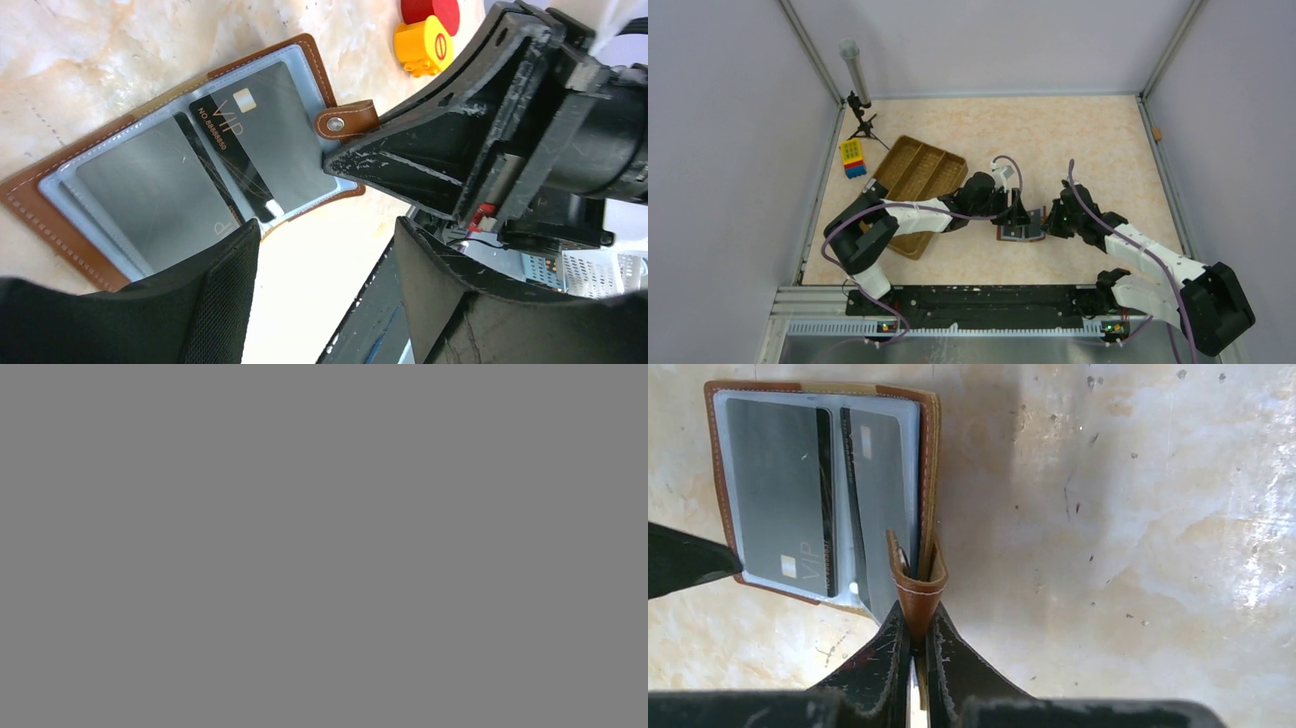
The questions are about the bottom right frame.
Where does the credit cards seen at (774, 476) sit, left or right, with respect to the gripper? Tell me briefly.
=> Hmm, left.
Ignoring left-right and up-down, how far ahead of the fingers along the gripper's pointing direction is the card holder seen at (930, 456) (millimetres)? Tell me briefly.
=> About 29mm along the axis.
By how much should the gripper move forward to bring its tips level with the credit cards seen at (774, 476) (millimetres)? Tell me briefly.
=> Estimated 65mm.
